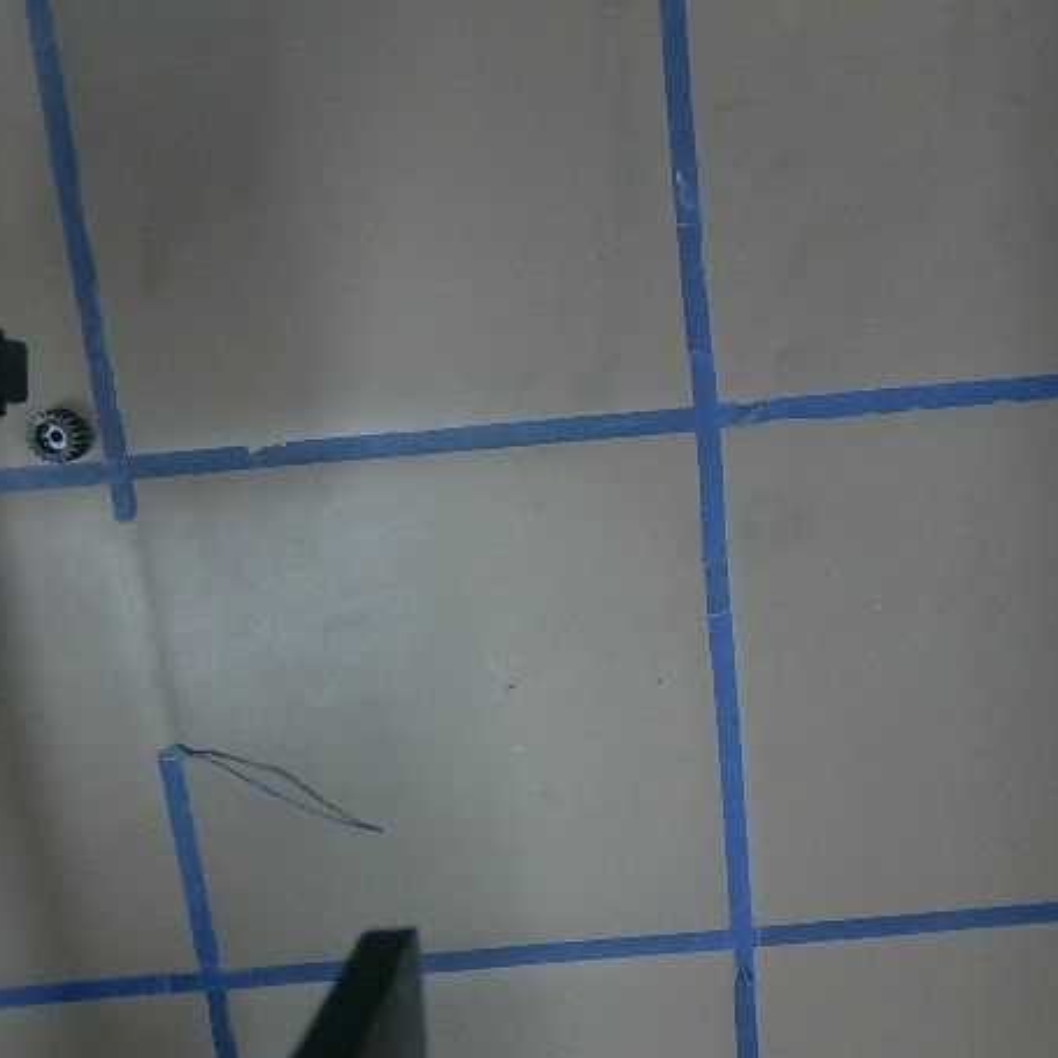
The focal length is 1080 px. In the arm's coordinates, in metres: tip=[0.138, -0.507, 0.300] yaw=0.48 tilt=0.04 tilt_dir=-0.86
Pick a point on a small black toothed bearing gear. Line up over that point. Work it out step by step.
Small black toothed bearing gear: at (61, 435)
Spot straight below the gripper: (686, 588)
Offset right in the picture: about -0.256 m
Offset up in the picture: about 0.072 m
Picture right, in the arm's axes = (cos(yaw), sin(yaw)) = (cos(0.48), sin(0.48)) = (0.887, 0.462)
Picture up, in the arm's axes = (-sin(yaw), cos(yaw)) = (-0.462, 0.887)
Move = offset right * picture right + offset up * picture up = -0.256 * (0.887, 0.462) + 0.072 * (-0.462, 0.887) = (-0.260, -0.054) m
Target = tip + move = (0.138, -0.507) + (-0.260, -0.054) = (-0.122, -0.561) m
Distance to move = sqrt((-0.260)^2 + (-0.054)^2) = 0.266 m
Lined up to begin with (within 0.02 m)? 0.266 >= 0.02, so no
